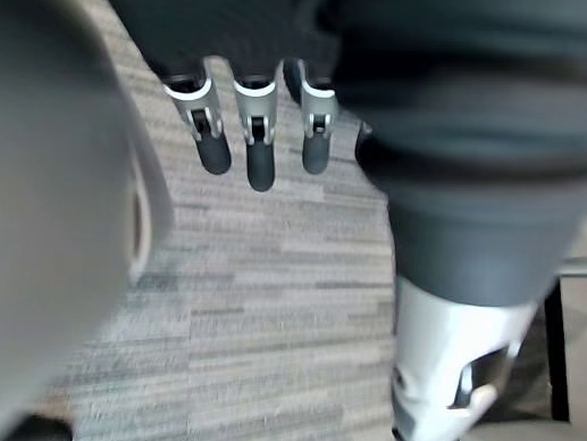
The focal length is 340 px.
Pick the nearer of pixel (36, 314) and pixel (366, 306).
pixel (36, 314)

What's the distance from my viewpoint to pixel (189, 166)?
60.9 cm

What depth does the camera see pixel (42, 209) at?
12.2 cm

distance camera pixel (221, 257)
61.2 cm

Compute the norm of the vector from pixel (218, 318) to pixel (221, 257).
10.8 cm

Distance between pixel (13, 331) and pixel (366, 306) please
69.5 cm

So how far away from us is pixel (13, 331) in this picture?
11.5 cm

